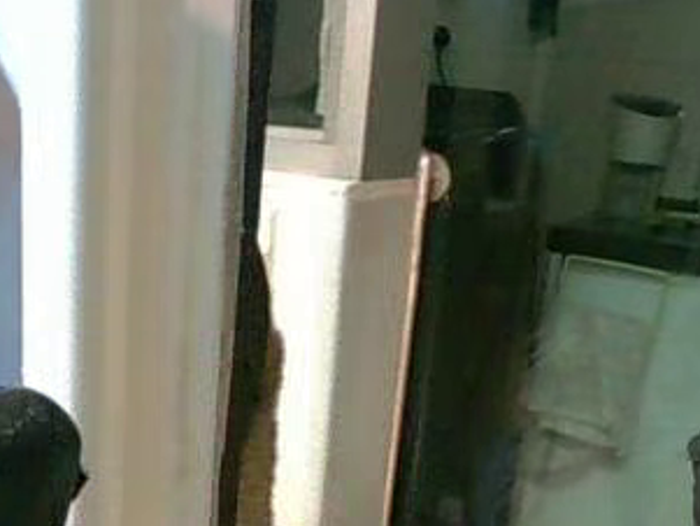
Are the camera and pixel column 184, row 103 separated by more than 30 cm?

No.

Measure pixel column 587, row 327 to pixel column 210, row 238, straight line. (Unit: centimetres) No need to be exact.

Roughly 89 cm.

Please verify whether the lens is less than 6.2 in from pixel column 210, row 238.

No.

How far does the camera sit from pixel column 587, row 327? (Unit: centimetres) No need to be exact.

Roughly 106 cm.

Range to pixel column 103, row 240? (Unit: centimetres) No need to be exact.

Roughly 19 cm.

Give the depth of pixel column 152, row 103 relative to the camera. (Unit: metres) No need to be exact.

Roughly 0.19 m.

